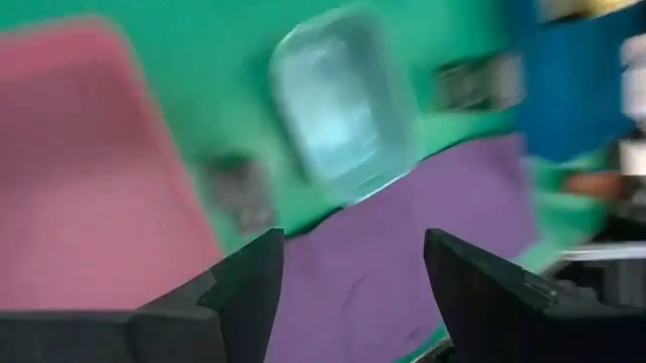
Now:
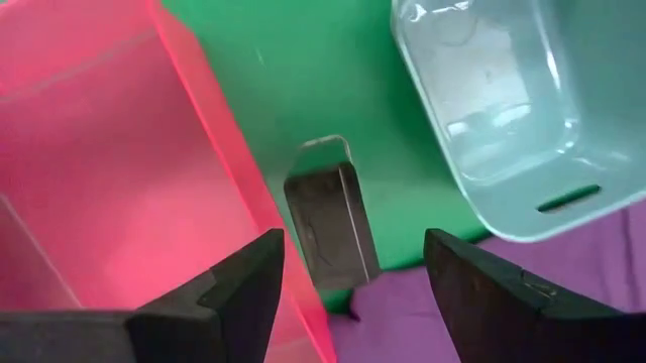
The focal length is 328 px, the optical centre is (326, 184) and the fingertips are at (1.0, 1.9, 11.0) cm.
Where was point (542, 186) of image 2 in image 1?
[361, 176]
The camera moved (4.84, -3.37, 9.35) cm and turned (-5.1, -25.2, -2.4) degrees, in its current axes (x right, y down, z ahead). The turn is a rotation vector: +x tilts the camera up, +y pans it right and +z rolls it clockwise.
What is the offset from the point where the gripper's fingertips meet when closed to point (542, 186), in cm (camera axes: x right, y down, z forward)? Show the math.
In image 1: (361, 176)
Lens distortion: small
Without the rotation = (361, 176) rotated by (5.1, 25.2, 2.4) degrees = (527, 148)
Shift in y = 148 − 186 = -38 px
Pixels from centre = 148 − 184 = -36 px
Depth = (focal length × move down − pixels from centre × move ahead) ÷ shift = (328 × (-3.37) − (-36) × 9.35) ÷ (-38) = (-1105.36 − (-336.6)) ÷ (-38) = -768.76 ÷ (-38) = 20.2 cm
Right of the camera ≈ 13.5 cm
Down from the camera ≈ 0.1 cm
Offset = (right, down, depth) − fingertips = (13.5, 0.1, 20.2) − (1.0, 1.9, 11.0) = (12.5, -1.8, 9.2) cm
Would closing now pinch that exact spot? no
